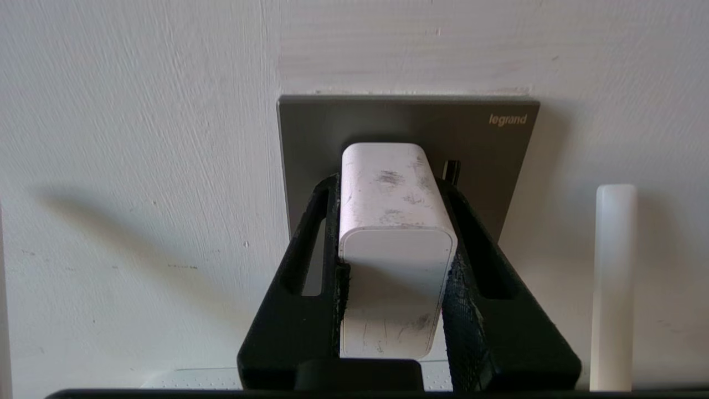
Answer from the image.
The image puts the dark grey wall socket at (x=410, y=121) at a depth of 5 inches.
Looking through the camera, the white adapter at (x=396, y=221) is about 4 inches away.
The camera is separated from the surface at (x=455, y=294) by 4 inches.
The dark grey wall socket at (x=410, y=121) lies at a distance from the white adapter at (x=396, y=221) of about 2 inches.
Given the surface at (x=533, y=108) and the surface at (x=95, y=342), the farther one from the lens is the surface at (x=95, y=342).
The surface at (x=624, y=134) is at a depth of 6 inches.
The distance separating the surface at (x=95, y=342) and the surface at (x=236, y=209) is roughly 4 inches.
